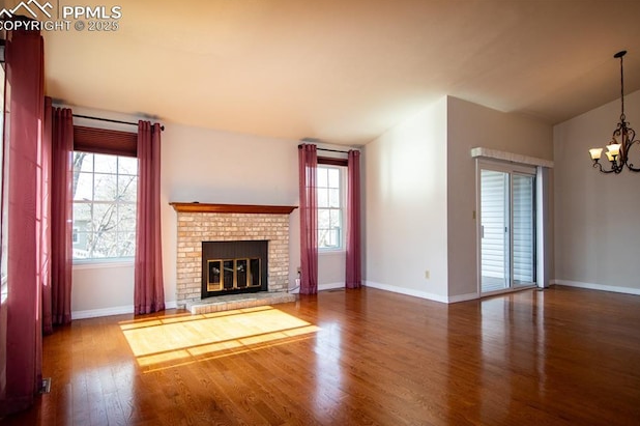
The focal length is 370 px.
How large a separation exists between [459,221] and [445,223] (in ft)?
0.91

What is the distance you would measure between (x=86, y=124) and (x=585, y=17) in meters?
5.84

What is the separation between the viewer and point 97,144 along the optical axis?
4569mm

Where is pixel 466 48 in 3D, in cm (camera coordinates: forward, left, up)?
(413, -166, 186)

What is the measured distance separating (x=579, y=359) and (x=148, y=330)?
13.7 ft

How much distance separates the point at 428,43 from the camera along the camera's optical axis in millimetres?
3955

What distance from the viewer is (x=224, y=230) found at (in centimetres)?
540

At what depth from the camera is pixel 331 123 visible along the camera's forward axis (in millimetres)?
5751

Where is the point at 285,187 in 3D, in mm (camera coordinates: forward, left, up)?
(6090, 576, 429)

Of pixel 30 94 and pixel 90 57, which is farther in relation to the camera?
pixel 90 57

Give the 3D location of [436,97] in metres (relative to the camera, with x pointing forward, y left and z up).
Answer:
(5.29, -1.69, 1.66)

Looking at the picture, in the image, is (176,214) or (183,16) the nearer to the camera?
(183,16)

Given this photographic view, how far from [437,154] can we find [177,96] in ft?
12.0

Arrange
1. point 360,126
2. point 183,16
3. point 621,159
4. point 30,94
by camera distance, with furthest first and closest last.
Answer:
point 360,126 > point 621,159 > point 183,16 > point 30,94

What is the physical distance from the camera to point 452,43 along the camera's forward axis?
401cm

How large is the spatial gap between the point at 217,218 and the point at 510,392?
4163mm

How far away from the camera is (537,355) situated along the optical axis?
317 cm

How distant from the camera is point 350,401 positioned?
2.34 m

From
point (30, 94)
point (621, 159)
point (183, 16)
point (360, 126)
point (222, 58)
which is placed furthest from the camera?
point (360, 126)

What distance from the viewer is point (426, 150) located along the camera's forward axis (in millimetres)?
5622

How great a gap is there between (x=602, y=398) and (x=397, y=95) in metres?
4.01

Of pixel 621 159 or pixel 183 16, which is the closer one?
pixel 183 16

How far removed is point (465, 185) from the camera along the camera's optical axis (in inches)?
217
